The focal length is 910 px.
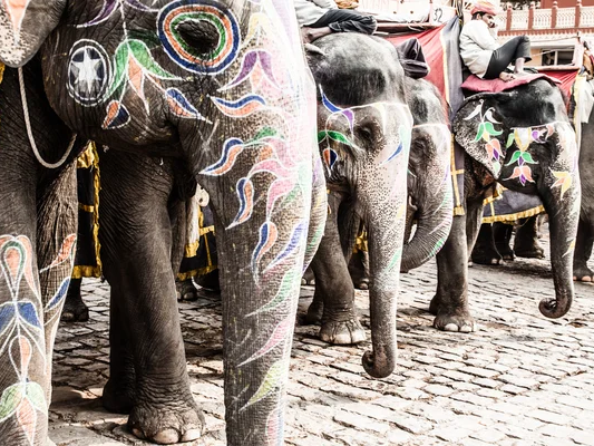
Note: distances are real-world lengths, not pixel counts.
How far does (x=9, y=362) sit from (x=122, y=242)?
1206mm

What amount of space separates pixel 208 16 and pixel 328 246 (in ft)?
11.7

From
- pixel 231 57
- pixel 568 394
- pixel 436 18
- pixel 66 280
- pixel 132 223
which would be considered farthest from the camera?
pixel 436 18

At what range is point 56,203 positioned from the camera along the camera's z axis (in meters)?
3.03

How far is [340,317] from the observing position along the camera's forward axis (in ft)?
19.4

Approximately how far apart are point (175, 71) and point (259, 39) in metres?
0.24

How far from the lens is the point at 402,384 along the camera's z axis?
5.04m

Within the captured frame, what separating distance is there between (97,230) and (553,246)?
3.91 metres

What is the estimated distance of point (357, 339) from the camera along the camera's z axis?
5.93 m

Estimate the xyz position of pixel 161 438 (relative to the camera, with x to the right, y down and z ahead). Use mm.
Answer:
(-574, 910, 3846)

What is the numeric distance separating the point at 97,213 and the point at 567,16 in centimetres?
3487

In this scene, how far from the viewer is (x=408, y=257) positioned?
5463mm

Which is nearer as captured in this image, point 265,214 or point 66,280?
point 265,214

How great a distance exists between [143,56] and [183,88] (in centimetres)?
14

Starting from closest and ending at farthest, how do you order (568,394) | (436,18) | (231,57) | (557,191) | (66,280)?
1. (231,57)
2. (66,280)
3. (568,394)
4. (557,191)
5. (436,18)

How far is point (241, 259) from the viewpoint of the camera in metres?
2.36

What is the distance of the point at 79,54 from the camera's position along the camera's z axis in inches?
96.3

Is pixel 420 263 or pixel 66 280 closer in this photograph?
pixel 66 280

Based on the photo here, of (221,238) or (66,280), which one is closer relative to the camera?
(221,238)

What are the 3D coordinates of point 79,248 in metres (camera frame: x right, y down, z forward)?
(-1.37, 0.16, 5.73)

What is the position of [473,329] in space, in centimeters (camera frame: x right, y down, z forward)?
(128, 77, 664)

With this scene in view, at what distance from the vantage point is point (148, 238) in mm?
3734

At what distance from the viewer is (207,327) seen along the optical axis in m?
6.27
